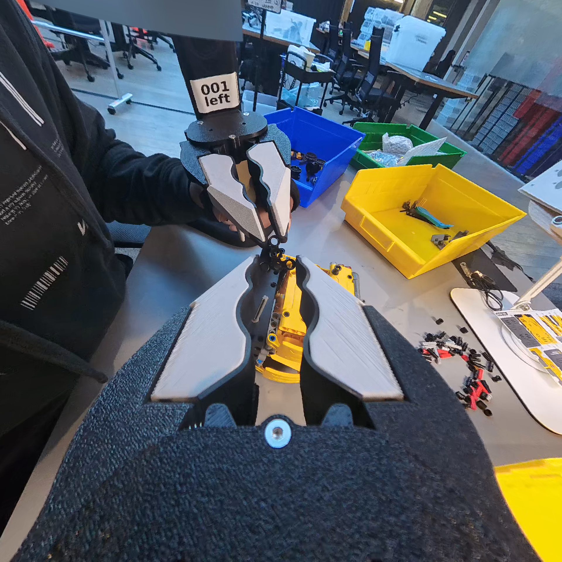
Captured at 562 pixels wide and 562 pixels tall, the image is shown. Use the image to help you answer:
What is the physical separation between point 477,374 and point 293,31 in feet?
10.006

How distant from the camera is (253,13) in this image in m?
2.469

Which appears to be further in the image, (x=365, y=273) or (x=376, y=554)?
(x=365, y=273)

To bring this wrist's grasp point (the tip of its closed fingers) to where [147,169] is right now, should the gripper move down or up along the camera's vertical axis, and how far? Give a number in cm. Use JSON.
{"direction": "up", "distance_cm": 13.2}

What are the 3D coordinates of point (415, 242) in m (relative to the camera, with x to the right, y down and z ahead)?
(0.288, -0.082, 0.505)

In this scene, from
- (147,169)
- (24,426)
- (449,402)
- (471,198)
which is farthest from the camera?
(471,198)

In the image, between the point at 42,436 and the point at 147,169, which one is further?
the point at 147,169

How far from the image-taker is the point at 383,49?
359.0cm

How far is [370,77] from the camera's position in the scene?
112.87 inches

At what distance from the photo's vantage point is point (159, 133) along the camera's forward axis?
85.16 inches

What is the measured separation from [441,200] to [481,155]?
505.5 cm

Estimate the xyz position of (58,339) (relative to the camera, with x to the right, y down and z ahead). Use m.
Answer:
(-0.193, 0.050, 0.204)

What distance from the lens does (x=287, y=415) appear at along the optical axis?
0.801 feet

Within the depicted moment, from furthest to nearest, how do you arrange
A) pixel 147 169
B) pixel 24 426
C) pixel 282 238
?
pixel 147 169
pixel 24 426
pixel 282 238

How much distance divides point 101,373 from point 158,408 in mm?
227

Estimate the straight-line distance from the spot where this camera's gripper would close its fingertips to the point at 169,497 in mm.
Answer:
124

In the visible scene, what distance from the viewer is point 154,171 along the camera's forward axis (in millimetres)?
309

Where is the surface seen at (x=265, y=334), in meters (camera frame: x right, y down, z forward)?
(-0.013, 0.044, 0.192)

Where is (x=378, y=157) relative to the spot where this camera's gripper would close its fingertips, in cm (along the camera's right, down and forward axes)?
(27.6, -33.5, 51.5)

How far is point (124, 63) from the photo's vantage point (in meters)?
3.283

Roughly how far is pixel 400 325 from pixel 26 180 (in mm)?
435

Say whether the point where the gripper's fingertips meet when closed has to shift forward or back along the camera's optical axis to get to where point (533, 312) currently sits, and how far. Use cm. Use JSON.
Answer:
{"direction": "forward", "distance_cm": 27.4}

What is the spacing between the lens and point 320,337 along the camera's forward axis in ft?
0.265

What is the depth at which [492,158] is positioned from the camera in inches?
158.29

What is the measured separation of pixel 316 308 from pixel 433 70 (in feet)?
23.905

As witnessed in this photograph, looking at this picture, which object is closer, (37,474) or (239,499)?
(239,499)

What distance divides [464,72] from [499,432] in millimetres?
6896
